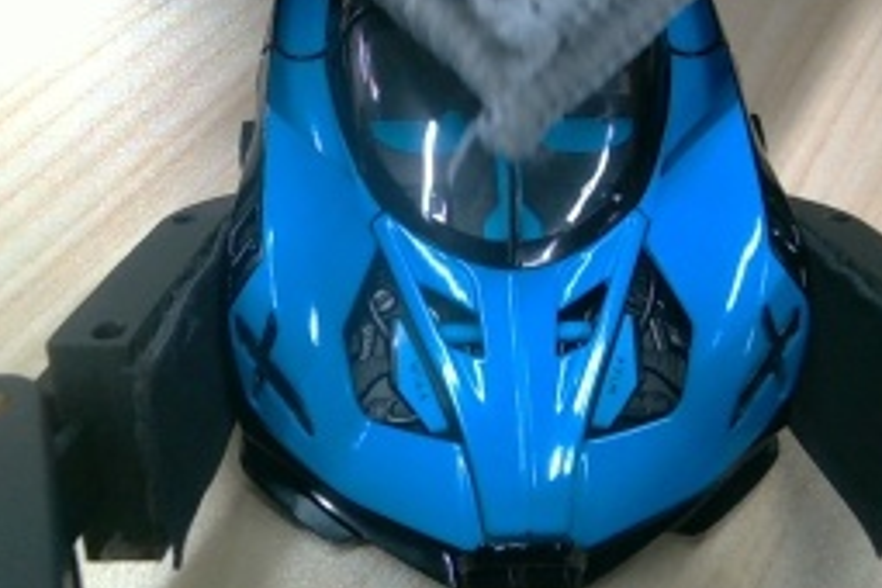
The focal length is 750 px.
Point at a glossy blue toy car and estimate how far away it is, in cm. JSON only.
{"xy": [517, 326], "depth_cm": 7.5}
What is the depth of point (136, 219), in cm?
11.6
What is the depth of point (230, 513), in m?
0.095
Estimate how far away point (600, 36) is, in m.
0.069
